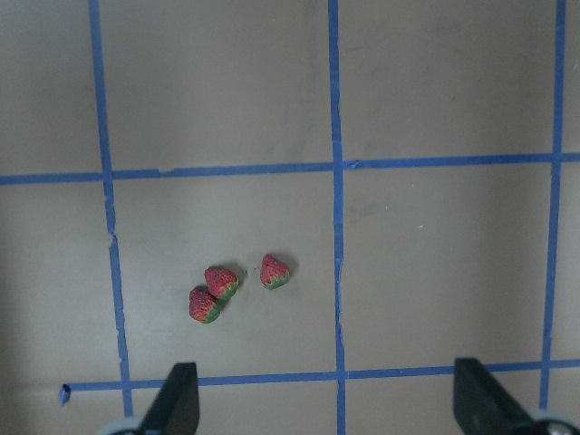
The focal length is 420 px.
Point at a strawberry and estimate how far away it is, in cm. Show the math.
Position in the image: (275, 272)
Endpoints: (261, 266), (285, 283)
Apparent size = sqrt((285 - 261)^2 + (283 - 266)^2) = 29 px
Physical size ≈ 3.1 cm
Distance = focal length * physical size / apparent size = 420 * 3.1 / 29 = 44.9 cm
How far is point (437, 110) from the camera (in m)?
0.444
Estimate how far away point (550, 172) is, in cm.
45.5
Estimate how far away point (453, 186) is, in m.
0.455
